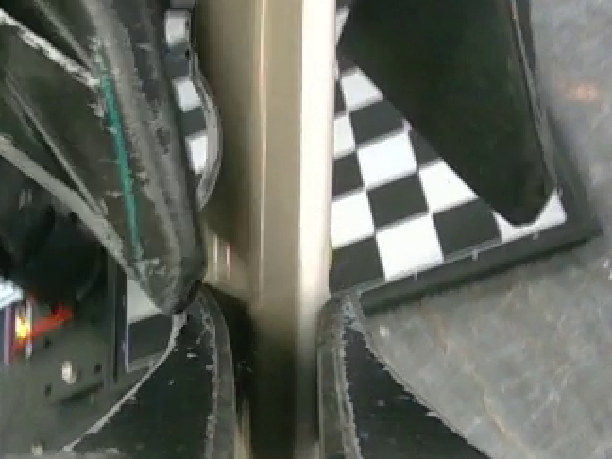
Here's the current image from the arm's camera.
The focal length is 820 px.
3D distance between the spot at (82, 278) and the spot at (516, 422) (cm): 31
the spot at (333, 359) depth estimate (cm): 11
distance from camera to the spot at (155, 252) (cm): 13
